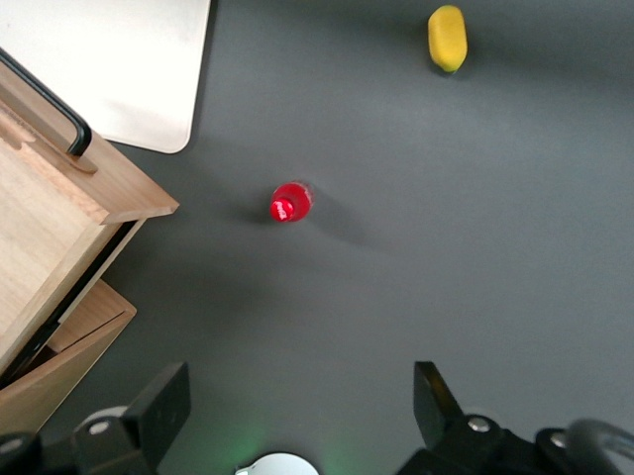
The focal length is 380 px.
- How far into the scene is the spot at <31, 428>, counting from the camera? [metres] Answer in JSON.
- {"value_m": 0.649}
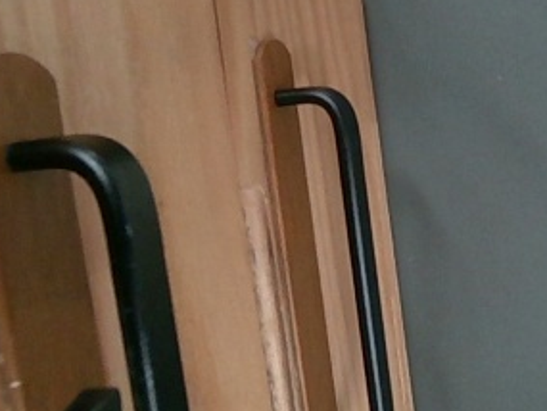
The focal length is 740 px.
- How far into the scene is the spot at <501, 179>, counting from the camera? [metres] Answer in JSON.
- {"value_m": 0.409}
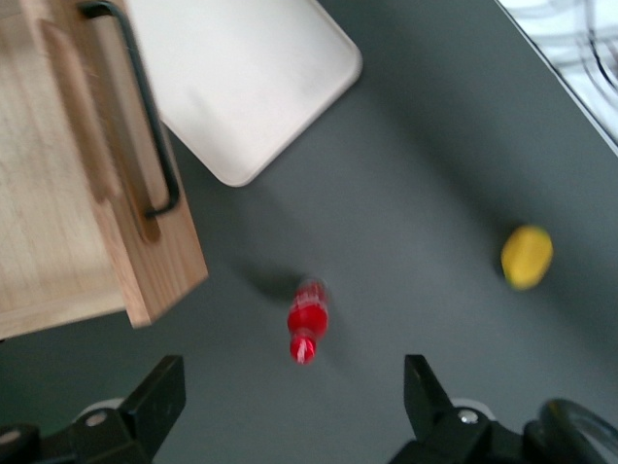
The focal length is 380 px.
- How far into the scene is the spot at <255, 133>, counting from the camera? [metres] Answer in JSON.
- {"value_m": 0.548}
